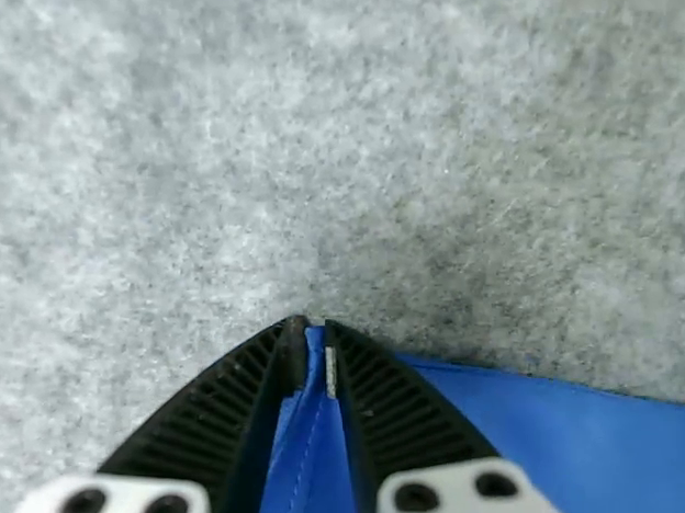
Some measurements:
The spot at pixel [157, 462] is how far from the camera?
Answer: about 83 mm
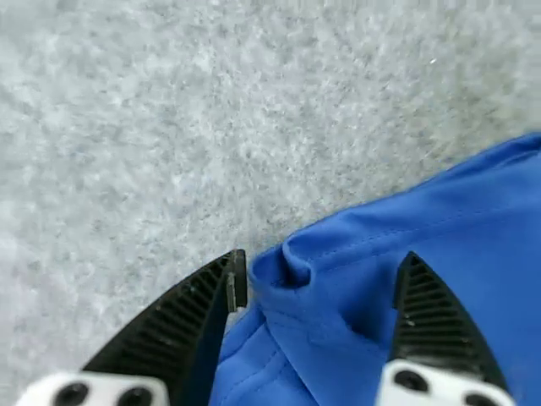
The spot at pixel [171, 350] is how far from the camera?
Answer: about 88 mm
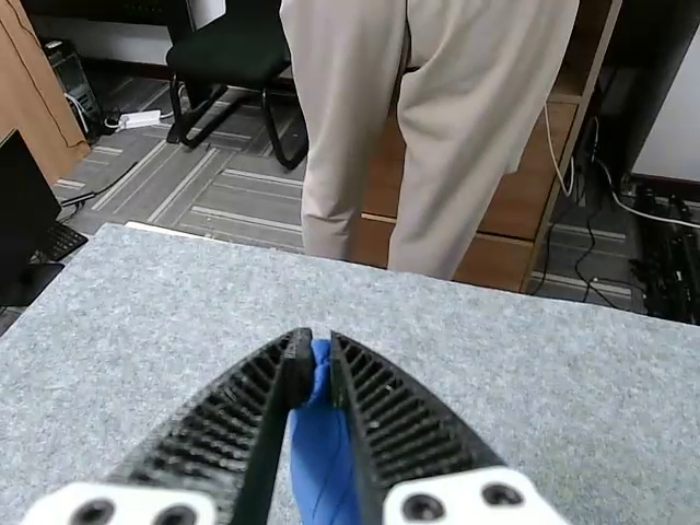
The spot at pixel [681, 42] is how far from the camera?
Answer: about 1101 mm
